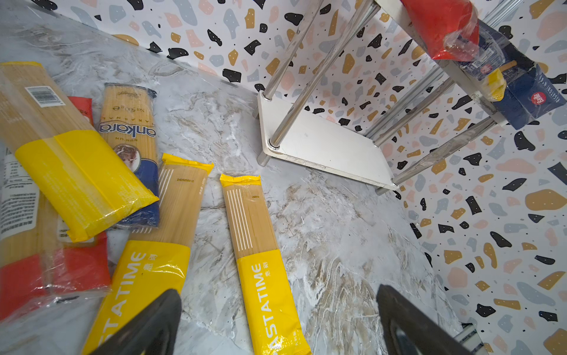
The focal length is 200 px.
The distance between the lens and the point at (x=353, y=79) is 27.7 in.
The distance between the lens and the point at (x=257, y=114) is 21.8 in.
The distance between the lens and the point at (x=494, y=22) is 24.2 in.
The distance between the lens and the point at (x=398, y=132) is 33.4 in.
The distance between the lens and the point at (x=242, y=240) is 13.5 in.
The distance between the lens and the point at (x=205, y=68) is 22.5 in.
